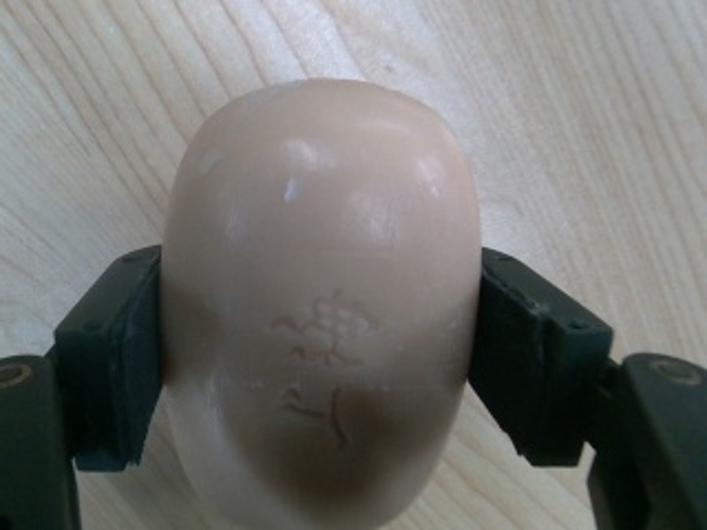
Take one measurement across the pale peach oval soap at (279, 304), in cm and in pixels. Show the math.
True size ≈ 5.5 cm
Endpoints: (162, 304), (473, 304)
Size in pixels = 473 − 162 = 311 px
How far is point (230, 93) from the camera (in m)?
0.117
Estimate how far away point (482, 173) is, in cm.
12.6
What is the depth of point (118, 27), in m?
0.112
